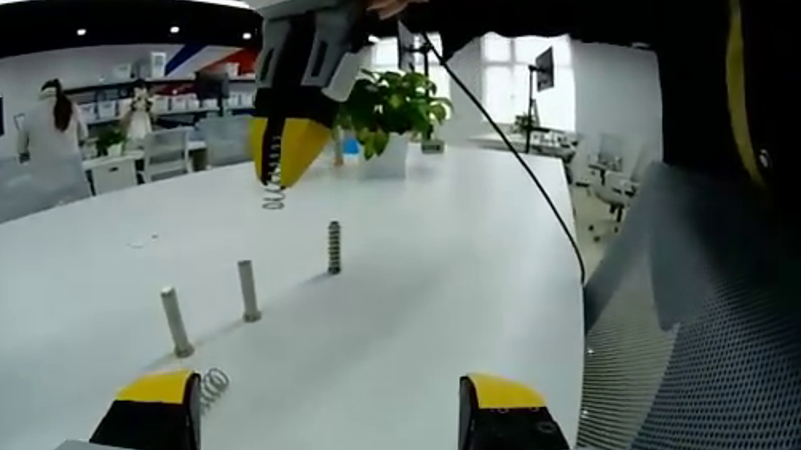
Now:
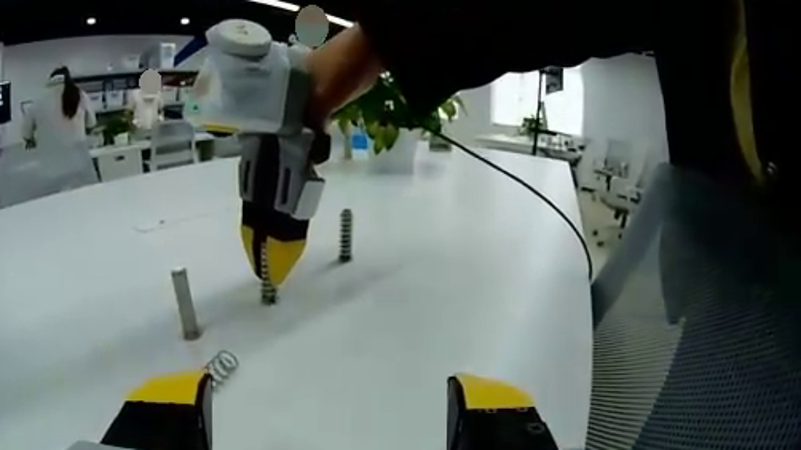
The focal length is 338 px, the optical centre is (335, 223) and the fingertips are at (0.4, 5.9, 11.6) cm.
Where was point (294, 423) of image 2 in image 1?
[285, 437]
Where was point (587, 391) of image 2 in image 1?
[579, 400]
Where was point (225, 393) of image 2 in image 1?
[217, 410]
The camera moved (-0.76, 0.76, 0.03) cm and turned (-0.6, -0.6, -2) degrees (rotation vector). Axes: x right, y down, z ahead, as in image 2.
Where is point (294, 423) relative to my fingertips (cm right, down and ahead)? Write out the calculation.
Match in image 1: (285, 437)
Lens distortion: too large to triangulate
Depth ≈ 16.6 cm
Right of the camera ≈ -2.3 cm
Down from the camera ≈ 11.3 cm
Offset = (right, down, depth) − fingertips = (-2.3, 11.3, 16.6) − (0.4, 5.9, 11.6) = (-2.7, 5.4, 5.0) cm
Between the fingers? no
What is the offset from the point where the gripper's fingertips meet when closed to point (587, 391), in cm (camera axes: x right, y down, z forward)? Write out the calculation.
Match in image 1: (579, 400)
Lens distortion: too large to triangulate
Depth ≈ 16.3 cm
Right of the camera ≈ 17.5 cm
Down from the camera ≈ 11.7 cm
Offset = (right, down, depth) − fingertips = (17.5, 11.7, 16.3) − (0.4, 5.9, 11.6) = (17.1, 5.8, 4.7) cm
Between the fingers? no
